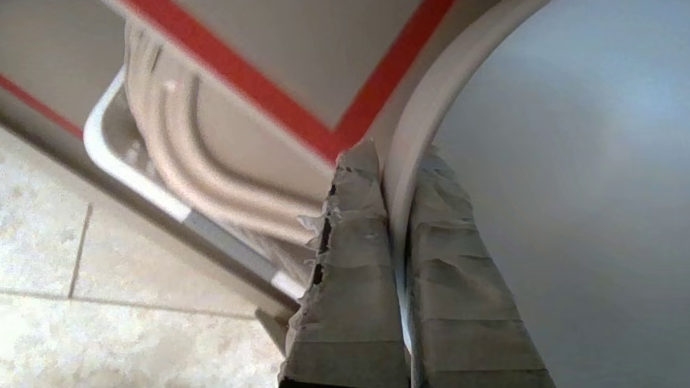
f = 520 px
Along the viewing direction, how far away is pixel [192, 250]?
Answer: 53.4 centimeters.
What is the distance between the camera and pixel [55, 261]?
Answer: 58.5 centimeters.
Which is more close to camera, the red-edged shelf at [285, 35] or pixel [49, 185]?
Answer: The red-edged shelf at [285, 35].
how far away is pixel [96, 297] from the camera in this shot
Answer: 60.5 centimeters.
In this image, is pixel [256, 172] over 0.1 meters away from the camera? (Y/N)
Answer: Y.
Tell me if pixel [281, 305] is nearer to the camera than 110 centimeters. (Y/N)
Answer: Y.
